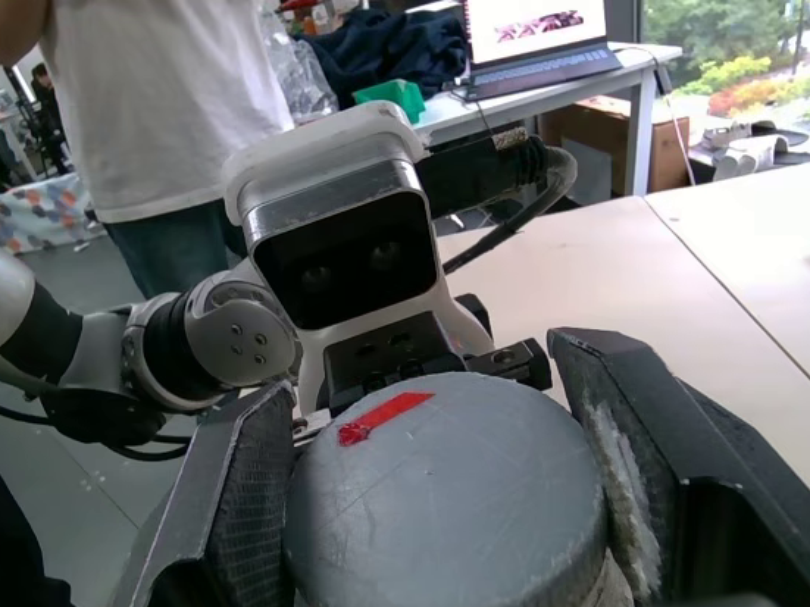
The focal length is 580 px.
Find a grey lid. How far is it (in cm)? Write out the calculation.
Position in the image: (457, 522)
Edge pixels: (286, 536), (600, 483)
Apparent span = sqrt((600 - 286)^2 + (536 - 483)^2) = 318 px
True span ≈ 4.3 cm
Depth = focal length * true span / apparent span = 580 * 4.3 / 318 = 7.8 cm
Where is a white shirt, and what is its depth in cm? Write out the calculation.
Position in the image: (166, 87)
Edge pixels: (63, 120), (268, 61)
Apparent span = sqrt((268 - 63)^2 + (120 - 61)^2) = 213 px
True span ≈ 36.1 cm
Depth = focal length * true span / apparent span = 580 * 36.1 / 213 = 98.3 cm
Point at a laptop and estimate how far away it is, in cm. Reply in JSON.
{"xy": [529, 44], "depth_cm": 136.4}
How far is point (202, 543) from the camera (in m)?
0.06
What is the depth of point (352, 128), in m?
0.15
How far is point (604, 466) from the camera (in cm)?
7.6
